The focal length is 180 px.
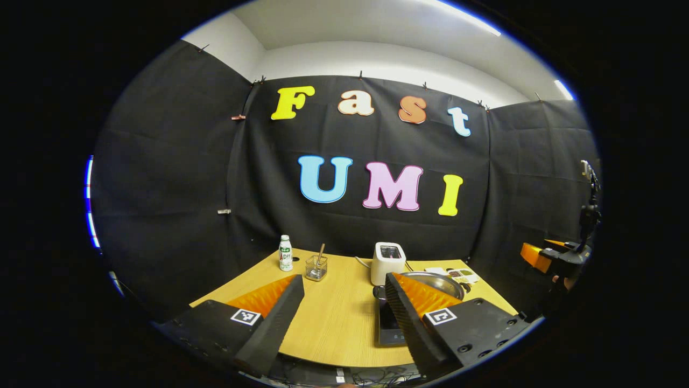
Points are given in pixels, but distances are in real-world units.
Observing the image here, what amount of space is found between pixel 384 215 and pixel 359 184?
26.9cm

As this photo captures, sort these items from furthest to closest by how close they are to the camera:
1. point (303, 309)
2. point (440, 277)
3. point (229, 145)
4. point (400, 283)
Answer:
point (229, 145)
point (440, 277)
point (303, 309)
point (400, 283)

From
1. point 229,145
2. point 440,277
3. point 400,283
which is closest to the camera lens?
point 400,283

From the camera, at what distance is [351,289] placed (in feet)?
2.089

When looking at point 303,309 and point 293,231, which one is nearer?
point 303,309

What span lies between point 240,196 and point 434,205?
1.283 metres

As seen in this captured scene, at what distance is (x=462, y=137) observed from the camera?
1000 mm

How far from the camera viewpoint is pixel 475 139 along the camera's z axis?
100.1cm

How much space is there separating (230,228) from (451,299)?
126.3cm

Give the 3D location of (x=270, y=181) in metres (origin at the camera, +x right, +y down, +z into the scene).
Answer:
(-0.491, -0.119, 1.017)

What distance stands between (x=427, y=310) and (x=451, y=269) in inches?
34.74

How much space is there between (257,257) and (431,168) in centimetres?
137.4

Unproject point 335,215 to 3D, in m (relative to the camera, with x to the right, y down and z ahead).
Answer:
(-0.083, 0.120, 1.068)

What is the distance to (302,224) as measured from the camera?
1.066m

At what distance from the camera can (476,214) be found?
1049 millimetres

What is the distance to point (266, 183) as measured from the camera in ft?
3.328

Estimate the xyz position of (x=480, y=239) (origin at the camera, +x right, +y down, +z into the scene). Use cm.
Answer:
(103.4, 36.9, 103.2)

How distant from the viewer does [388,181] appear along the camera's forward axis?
3.418 feet

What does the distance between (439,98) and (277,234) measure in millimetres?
1623

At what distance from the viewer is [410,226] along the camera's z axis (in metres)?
1.052

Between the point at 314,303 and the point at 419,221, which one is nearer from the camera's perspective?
the point at 314,303

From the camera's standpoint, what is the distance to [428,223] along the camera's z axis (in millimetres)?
1050

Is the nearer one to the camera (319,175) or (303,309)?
(303,309)
